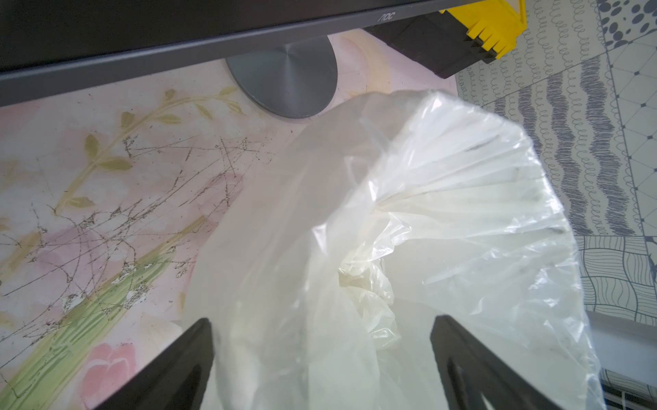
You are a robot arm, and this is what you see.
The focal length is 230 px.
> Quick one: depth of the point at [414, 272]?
23.0 cm
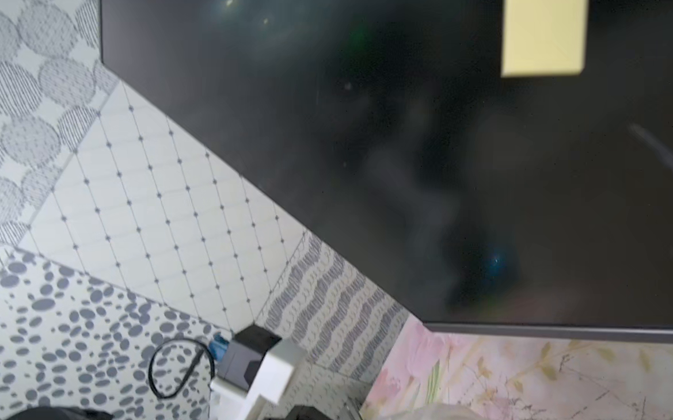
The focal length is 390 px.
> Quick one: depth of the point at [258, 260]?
75.0 cm
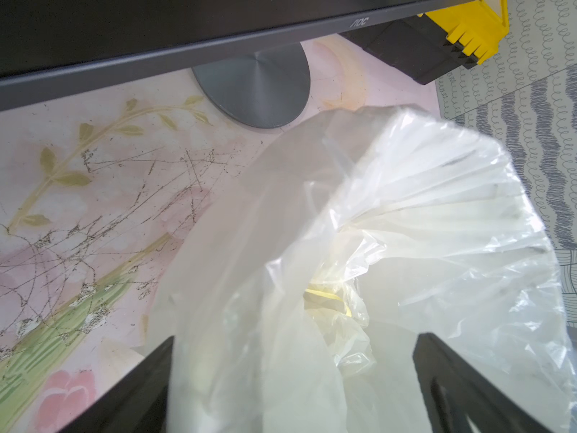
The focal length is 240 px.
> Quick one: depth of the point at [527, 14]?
51.4 cm
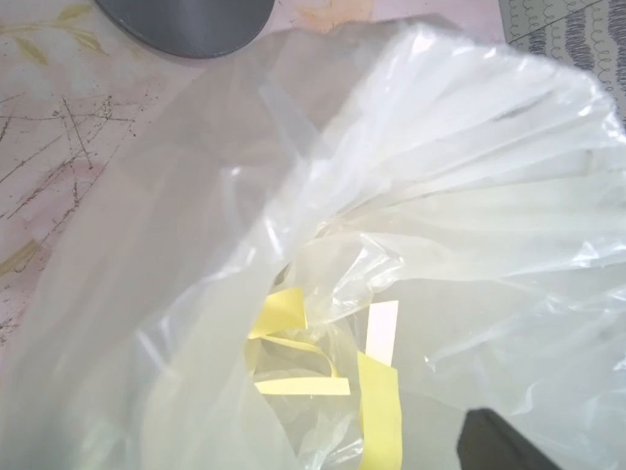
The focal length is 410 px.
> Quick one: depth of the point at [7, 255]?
27.2 cm
